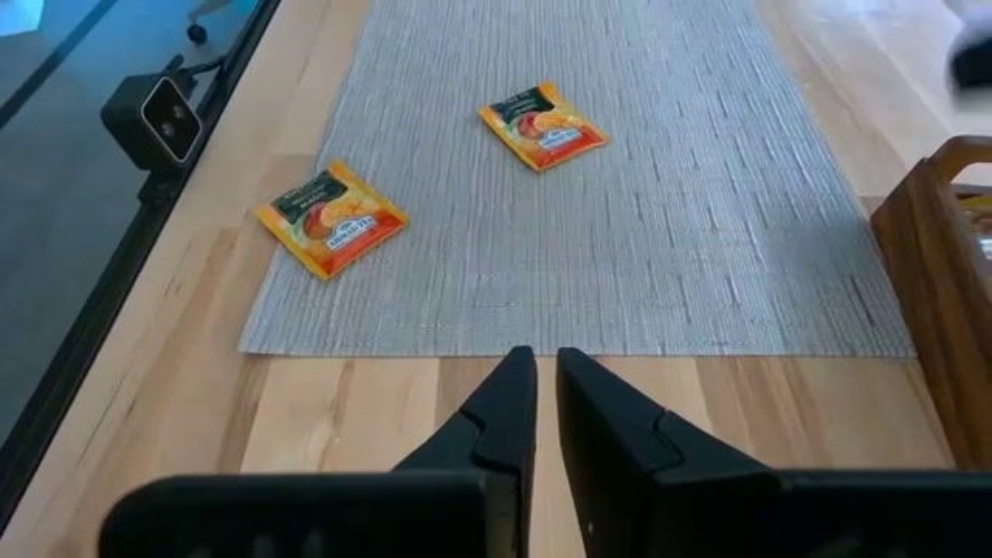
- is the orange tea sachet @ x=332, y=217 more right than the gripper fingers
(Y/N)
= N
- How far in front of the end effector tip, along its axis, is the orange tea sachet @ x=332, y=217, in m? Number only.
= 0.208
